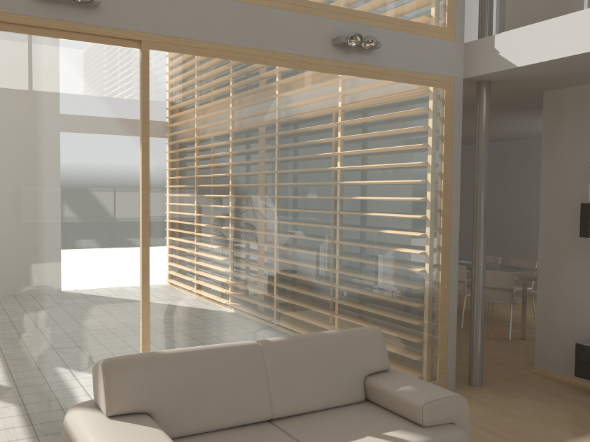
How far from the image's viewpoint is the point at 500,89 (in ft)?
19.2

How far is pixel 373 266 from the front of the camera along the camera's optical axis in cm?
492

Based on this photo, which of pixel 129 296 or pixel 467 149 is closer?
pixel 129 296

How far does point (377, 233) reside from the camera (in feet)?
16.2

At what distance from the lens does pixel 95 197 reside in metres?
3.86

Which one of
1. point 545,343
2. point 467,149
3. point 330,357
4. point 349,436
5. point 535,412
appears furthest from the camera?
point 467,149

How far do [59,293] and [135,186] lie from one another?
806mm

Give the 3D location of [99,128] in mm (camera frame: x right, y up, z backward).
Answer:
(-1211, 573, -3852)

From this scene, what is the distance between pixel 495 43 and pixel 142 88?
2.85 meters

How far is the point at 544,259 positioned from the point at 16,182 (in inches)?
183

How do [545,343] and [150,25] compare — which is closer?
[150,25]

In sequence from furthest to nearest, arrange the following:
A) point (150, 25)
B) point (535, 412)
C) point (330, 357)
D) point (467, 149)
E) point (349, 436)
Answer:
point (467, 149) > point (535, 412) > point (150, 25) > point (330, 357) > point (349, 436)

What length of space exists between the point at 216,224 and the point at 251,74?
1074 mm

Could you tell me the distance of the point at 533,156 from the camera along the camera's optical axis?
10.6m

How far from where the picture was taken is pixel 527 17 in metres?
6.07

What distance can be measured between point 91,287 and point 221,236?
0.91 meters

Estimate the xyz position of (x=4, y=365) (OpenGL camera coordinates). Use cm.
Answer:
(-170, -85, -364)

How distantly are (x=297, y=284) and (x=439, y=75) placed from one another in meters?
2.15

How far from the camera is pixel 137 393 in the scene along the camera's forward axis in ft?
10.2

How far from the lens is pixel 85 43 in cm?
380

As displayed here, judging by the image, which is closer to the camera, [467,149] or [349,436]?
[349,436]

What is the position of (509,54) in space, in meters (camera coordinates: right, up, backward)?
(1.68, 1.31, -4.89)

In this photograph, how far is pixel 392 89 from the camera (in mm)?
4944
